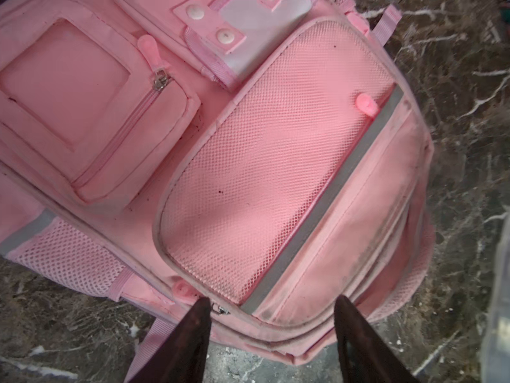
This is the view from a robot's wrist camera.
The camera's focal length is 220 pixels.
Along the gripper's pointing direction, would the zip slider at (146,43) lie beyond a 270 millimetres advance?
nope
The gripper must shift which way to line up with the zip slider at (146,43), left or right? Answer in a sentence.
In the photo, the zip slider at (146,43) is found to the left of the gripper.
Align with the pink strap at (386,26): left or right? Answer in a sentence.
Aligning the TCP with the pink strap at (386,26) requires a shift to the right.
